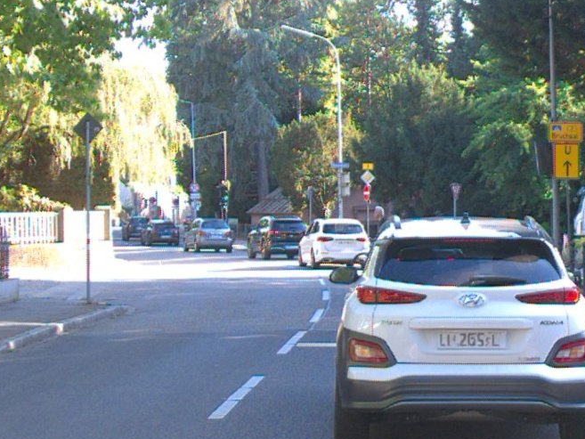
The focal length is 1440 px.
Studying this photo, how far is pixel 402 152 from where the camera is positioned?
230 feet

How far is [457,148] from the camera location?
6845 cm

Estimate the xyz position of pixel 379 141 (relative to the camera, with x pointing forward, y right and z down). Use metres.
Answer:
(71.06, 4.30, -3.69)

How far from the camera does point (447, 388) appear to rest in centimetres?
920

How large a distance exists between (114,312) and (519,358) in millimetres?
17668

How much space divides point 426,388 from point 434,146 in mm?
60352

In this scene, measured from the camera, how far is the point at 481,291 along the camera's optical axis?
30.3ft

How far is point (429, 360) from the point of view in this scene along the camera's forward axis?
9228 millimetres

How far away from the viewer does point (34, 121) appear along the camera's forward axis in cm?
4853

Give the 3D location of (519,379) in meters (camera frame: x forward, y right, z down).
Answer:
(9.14, 1.45, 0.98)

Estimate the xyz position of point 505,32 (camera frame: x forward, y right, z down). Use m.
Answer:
(35.73, 5.33, -4.48)

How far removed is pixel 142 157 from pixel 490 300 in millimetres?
36922

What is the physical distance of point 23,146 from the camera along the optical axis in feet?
162

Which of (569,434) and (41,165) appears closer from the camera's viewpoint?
(569,434)

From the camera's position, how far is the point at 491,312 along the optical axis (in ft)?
30.2

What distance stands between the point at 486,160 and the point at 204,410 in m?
56.1

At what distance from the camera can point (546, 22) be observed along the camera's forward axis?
32.7 metres

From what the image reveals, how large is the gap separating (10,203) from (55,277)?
11301 mm

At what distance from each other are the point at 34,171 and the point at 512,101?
86.6 ft
